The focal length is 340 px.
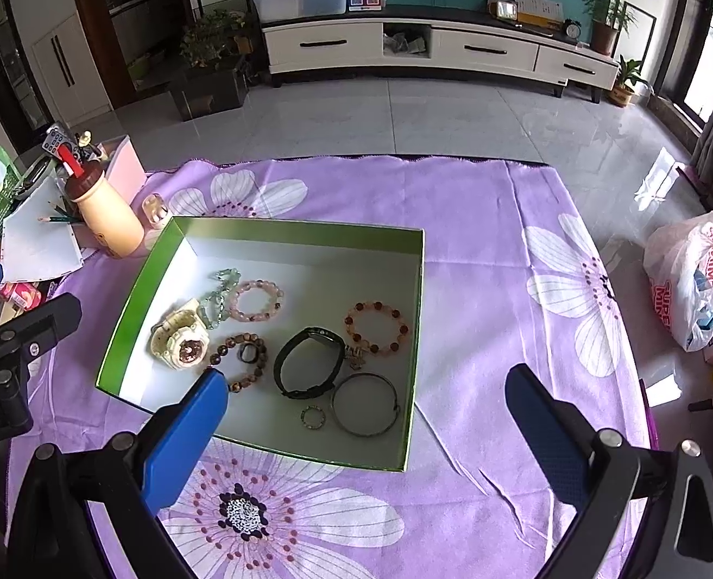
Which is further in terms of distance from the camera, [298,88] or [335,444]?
[298,88]

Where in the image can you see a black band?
[310,363]

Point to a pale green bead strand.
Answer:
(219,295)

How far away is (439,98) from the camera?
1402 mm

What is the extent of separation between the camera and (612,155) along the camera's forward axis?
1192 mm

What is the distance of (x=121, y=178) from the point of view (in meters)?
0.419

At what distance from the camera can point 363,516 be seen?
233 millimetres

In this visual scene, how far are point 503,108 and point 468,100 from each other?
0.181 meters

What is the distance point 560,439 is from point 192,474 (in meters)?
0.308

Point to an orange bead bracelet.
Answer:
(378,327)

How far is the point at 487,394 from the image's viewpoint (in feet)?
0.923

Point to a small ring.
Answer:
(313, 416)

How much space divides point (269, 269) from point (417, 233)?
17.1 cm

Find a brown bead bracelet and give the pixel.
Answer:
[245,352]

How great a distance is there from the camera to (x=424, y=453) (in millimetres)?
259

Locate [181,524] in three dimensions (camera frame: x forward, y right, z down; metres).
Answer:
(0.224, -0.167, 0.223)

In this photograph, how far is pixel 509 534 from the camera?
20.9 cm

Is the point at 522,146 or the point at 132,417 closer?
the point at 132,417

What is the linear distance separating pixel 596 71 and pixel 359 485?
2.208 metres

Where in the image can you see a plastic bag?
[694,279]

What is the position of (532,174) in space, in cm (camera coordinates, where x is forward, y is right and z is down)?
(44.1, 27.0, -17.5)

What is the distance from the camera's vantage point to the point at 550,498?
22.0cm
